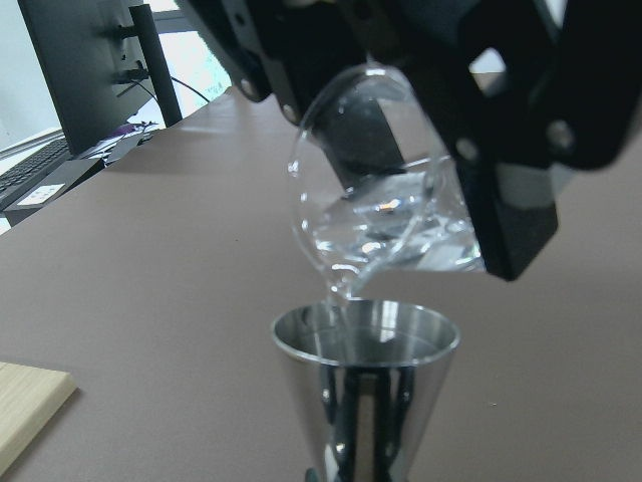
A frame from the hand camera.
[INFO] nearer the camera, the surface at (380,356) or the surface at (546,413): the surface at (380,356)
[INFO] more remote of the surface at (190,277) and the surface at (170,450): the surface at (190,277)
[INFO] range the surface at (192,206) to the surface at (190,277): 18.0 centimetres
